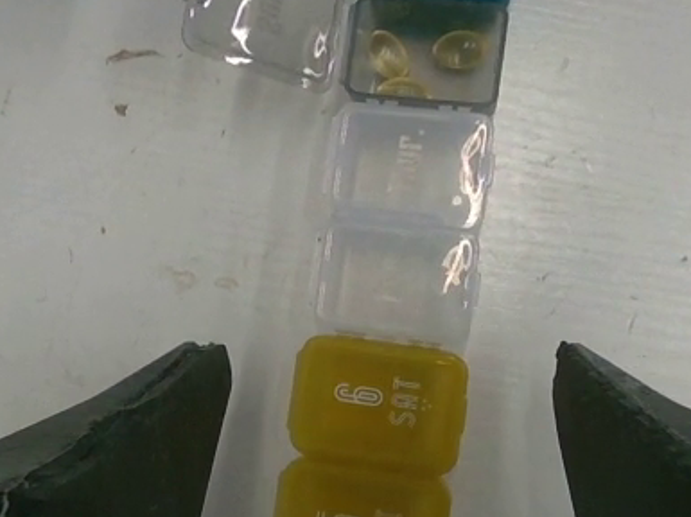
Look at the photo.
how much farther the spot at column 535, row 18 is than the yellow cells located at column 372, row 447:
1.1 inches
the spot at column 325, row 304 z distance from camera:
6.8 inches
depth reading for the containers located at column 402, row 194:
6.7 inches
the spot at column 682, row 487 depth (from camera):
3.1 inches
